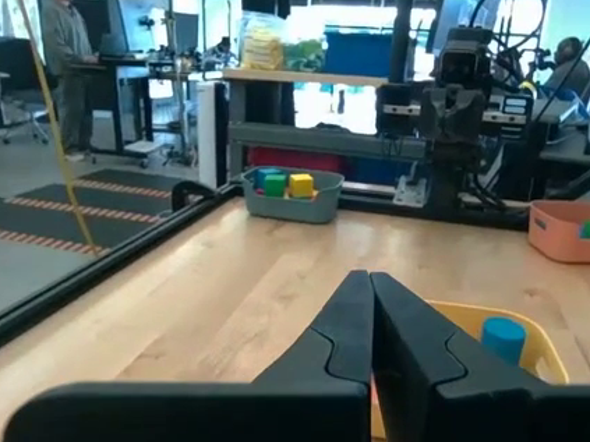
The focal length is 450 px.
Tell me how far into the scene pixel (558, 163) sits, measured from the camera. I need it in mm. 992
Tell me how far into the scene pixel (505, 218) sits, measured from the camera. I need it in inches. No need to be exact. 27
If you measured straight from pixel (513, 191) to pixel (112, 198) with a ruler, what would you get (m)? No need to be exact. 2.85
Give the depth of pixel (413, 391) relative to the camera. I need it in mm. 67
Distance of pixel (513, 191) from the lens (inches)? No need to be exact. 41
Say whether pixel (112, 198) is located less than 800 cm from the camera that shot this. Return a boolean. True
